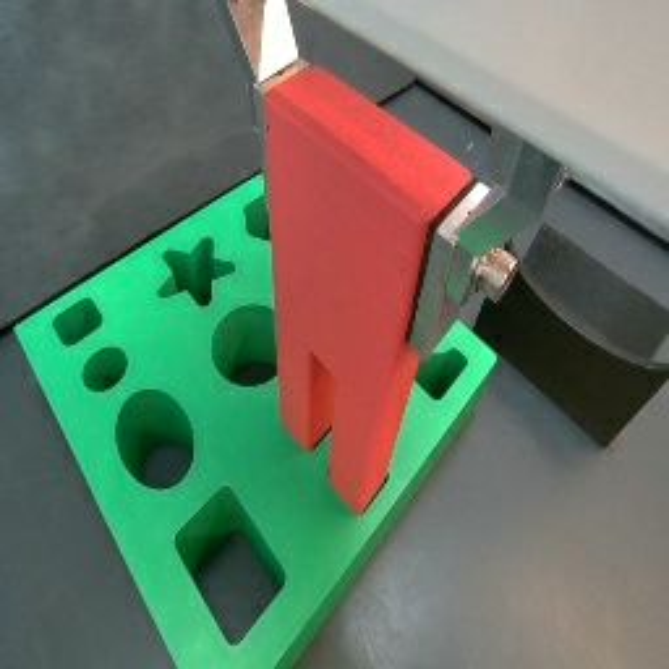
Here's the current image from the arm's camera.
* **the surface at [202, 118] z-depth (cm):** 41
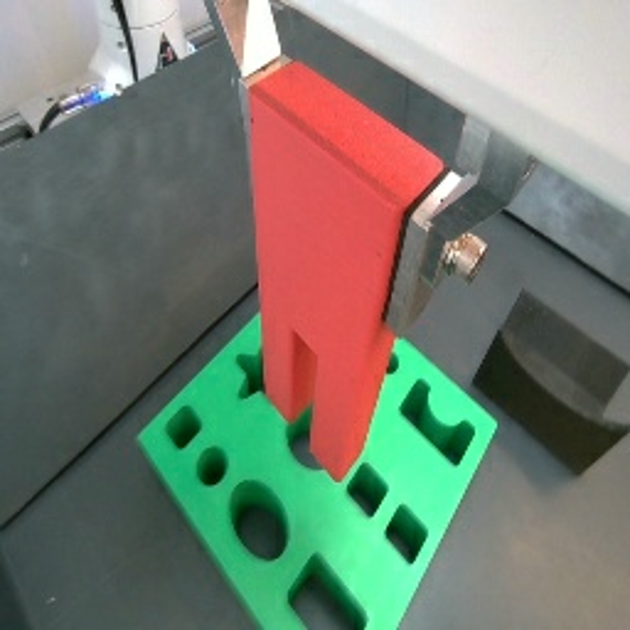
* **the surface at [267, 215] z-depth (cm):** 15
